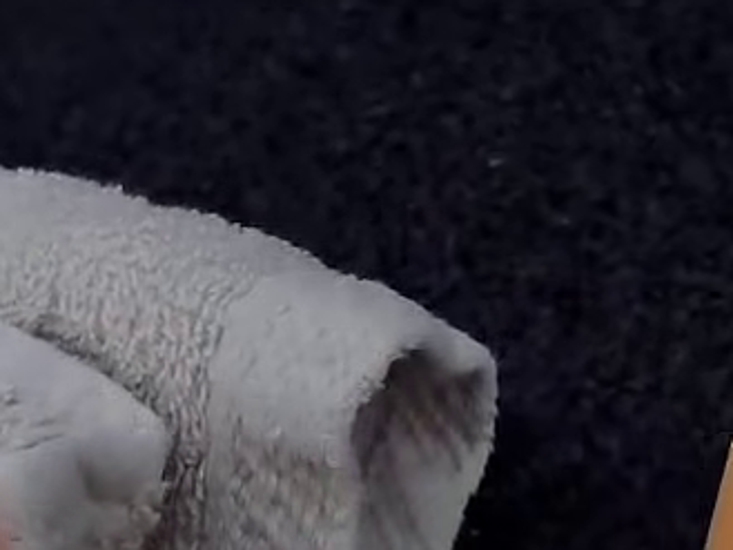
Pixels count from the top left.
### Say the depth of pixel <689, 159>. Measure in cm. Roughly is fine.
About 15 centimeters

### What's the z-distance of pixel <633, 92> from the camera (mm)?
About 158 millimeters

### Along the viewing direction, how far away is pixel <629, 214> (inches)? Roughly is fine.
About 6 inches

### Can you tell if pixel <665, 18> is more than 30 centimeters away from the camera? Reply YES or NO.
NO

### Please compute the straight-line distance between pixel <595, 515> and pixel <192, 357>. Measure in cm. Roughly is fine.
About 5 centimeters

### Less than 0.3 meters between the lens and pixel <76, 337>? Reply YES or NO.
YES

